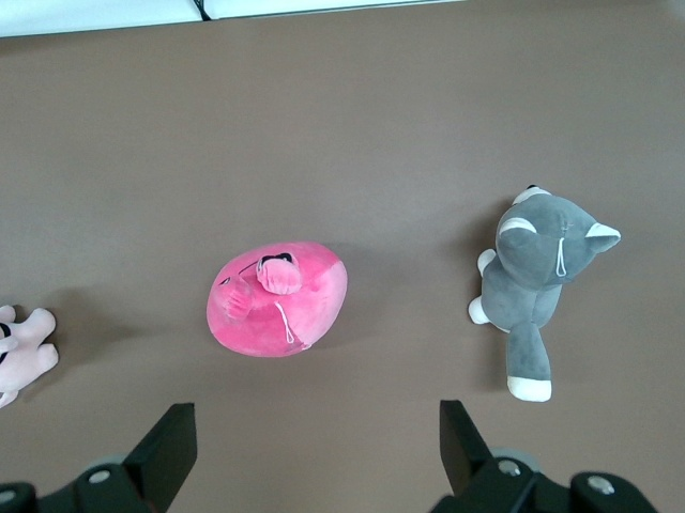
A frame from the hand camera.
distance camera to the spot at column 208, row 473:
634 millimetres
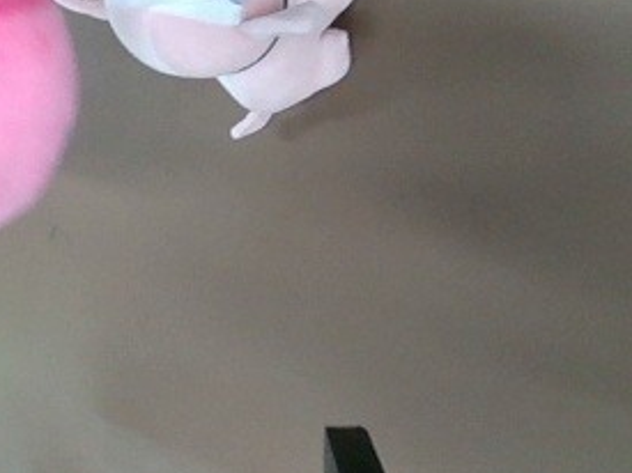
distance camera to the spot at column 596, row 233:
581 millimetres
